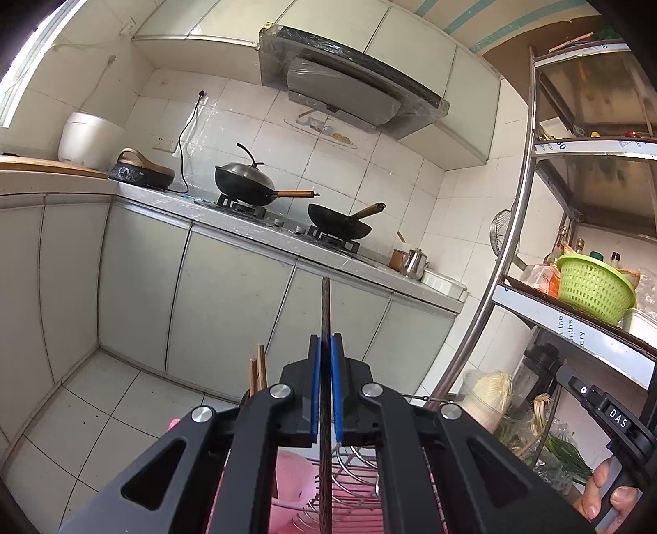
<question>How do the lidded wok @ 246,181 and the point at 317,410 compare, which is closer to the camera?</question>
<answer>the point at 317,410</answer>
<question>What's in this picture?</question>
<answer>A wide-angle view of a white-tiled kitchen with pans on a gas stove under a range hood, a metal shelf rack on the right, and a black gripper in the foreground.</answer>
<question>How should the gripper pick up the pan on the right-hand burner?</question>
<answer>Grasp it by its long handle and keep it level while lifting.</answer>
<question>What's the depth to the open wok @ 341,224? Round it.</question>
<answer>105 cm</answer>
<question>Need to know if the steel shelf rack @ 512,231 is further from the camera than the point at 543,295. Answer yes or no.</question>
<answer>yes</answer>
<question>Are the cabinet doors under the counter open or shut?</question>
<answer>They look shut.</answer>
